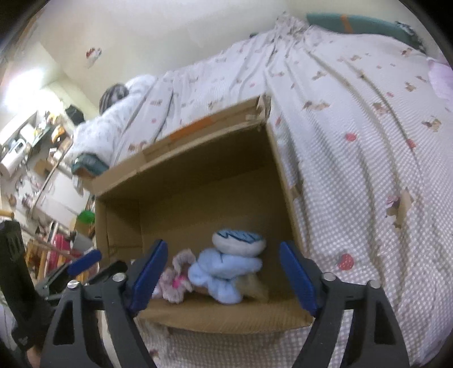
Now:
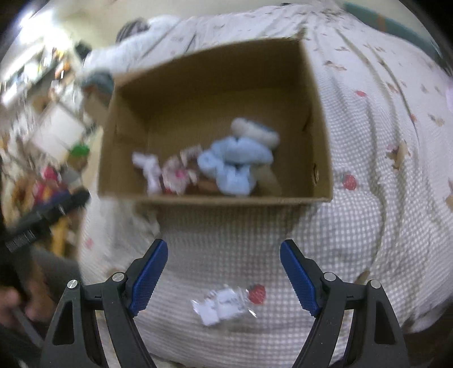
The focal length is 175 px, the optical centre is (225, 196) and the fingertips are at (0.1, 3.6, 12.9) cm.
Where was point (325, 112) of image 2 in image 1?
[313, 181]
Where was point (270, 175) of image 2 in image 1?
[256, 286]
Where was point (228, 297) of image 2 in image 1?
out of view
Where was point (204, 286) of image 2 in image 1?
out of view
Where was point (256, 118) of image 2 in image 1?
[240, 219]
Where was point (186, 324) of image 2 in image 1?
out of view
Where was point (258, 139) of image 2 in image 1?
[242, 254]
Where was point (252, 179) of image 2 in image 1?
[239, 294]
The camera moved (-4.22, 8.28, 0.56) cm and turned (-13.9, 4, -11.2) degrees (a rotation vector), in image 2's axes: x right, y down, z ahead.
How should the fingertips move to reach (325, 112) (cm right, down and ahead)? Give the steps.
In image 1: (313, 181)
Lens distortion: too large to triangulate
Estimated depth ≈ 22.9 cm
Right of the camera ≈ 16.6 cm
Down from the camera ≈ -13.8 cm
Offset = (right, down, depth) - fingertips = (16.6, -13.8, 22.9) - (0.1, 3.6, 12.9) = (16.5, -17.4, 10.0) cm
Is that point where the fingertips would close? no
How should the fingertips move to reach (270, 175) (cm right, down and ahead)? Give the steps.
In image 1: (256, 286)
Lens distortion: too large to triangulate
Estimated depth ≈ 19.5 cm
Right of the camera ≈ 5.2 cm
Down from the camera ≈ -2.3 cm
Offset = (right, down, depth) - fingertips = (5.2, -2.3, 19.5) - (0.1, 3.6, 12.9) = (5.1, -5.9, 6.6) cm
Is that point where the fingertips would close? no
